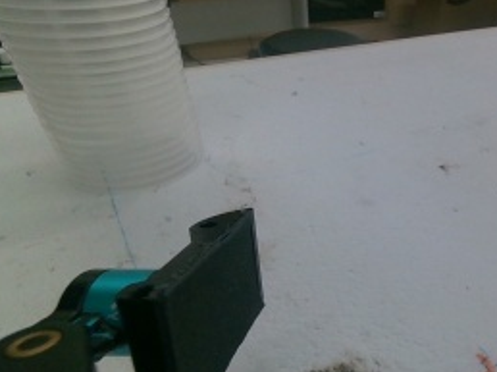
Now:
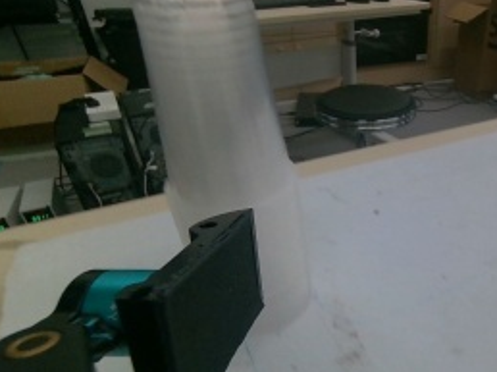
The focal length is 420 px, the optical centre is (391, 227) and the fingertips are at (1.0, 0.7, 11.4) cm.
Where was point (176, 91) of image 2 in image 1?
out of view
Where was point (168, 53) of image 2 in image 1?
out of view
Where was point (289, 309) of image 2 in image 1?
[173, 168]
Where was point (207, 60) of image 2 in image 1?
out of view
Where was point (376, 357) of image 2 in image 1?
[269, 208]
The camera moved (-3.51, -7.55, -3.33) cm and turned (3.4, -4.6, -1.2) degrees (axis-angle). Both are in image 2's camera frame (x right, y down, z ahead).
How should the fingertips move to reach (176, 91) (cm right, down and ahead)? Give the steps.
Same point in image 1: out of view, so can't triangulate
Depth by eye ≈ 18.0 cm
Right of the camera = (x - centre x) · depth / focal length = (176 - 391) · 18.0 / 420 = -9.2 cm
Down from the camera = (y - centre y) · depth / focal length = (91 - 227) · 18.0 / 420 = -5.8 cm
Offset = (right, down, depth) - fingertips = (-9.2, -5.8, 18.0) - (1.0, 0.7, 11.4) = (-10.2, -6.5, 6.6) cm
Would closing now pinch that exact spot? no
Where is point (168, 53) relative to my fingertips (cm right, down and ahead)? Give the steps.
Same point in image 1: out of view, so can't triangulate
Depth by eye ≈ 17.2 cm
Right of the camera = (x - centre x) · depth / focal length = (168 - 391) · 17.2 / 420 = -9.1 cm
Down from the camera = (y - centre y) · depth / focal length = (53 - 227) · 17.2 / 420 = -7.1 cm
Offset = (right, down, depth) - fingertips = (-9.1, -7.1, 17.2) - (1.0, 0.7, 11.4) = (-10.1, -7.8, 5.8) cm
Would closing now pinch that exact spot? no
